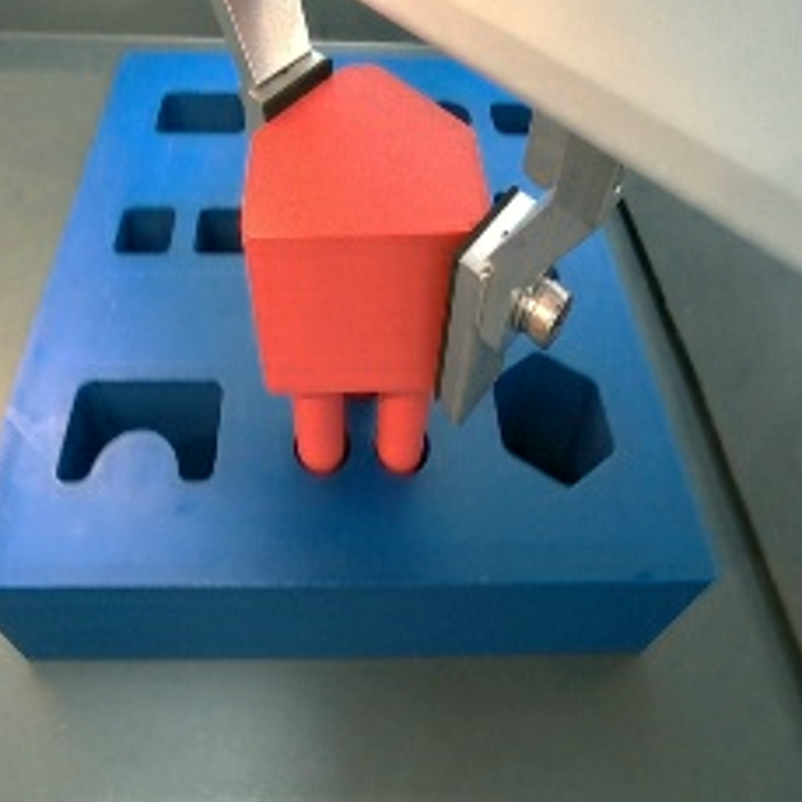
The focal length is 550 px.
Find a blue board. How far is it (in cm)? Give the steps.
Pixel: (145, 492)
Endpoints: (37, 328), (704, 542)
Size in the image = sqrt((704 - 37)**2 + (542 - 328)**2) = 700 px
Real size ~ 23.6 cm
Depth = focal length * real size / size in the image = 550 * 23.6 / 700 = 18.5 cm
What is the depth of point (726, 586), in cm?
22.1
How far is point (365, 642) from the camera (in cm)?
19.1
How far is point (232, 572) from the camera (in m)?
0.16
